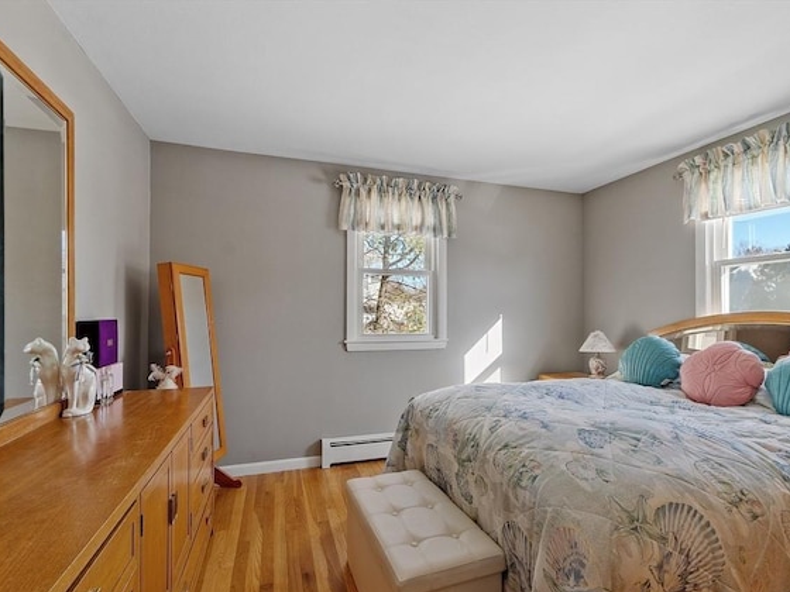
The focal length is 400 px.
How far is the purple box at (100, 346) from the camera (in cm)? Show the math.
Edge pixels: (98, 319), (98, 368)
Physical size ≈ 21.6 cm
Size in the image = 368 - 319 = 49 px
Distance = focal length · physical size / size in the image = 400 · 21.6 / 49 = 176.3 cm
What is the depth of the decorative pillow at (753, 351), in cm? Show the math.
Edge pixels: (739, 341), (770, 363)
Physical size ≈ 22.5 cm
Size in the image = √((770 - 739)² + (363 - 341)²) = 38 px
Distance = focal length · physical size / size in the image = 400 · 22.5 / 38 = 236.8 cm
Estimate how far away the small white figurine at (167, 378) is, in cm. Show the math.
Edge pixels: (148, 376), (180, 376)
Physical size ≈ 18.7 cm
Size in the image = 180 - 148 = 32 px
Distance = focal length · physical size / size in the image = 400 · 18.7 / 32 = 233.8 cm
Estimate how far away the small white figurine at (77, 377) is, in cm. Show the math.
Edge pixels: (78, 338), (80, 416)
Physical size ≈ 29.4 cm
Size in the image = √((80 - 78)² + (416 - 338)²) = 78 px
Distance = focal length · physical size / size in the image = 400 · 29.4 / 78 = 150.8 cm
